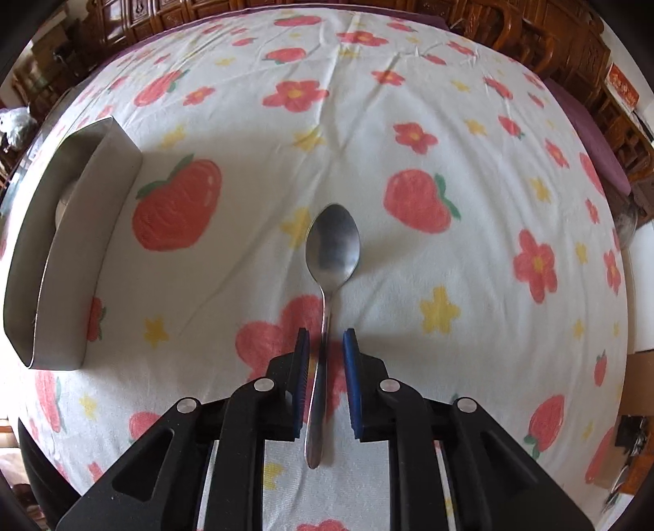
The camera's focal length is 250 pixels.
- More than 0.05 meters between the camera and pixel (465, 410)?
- Yes.
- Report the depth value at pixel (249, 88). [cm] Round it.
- 19 centimeters.
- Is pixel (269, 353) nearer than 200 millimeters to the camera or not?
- Yes.
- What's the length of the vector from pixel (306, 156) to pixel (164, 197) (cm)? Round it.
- 11 centimeters.
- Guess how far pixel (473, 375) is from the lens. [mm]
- 122 millimeters.
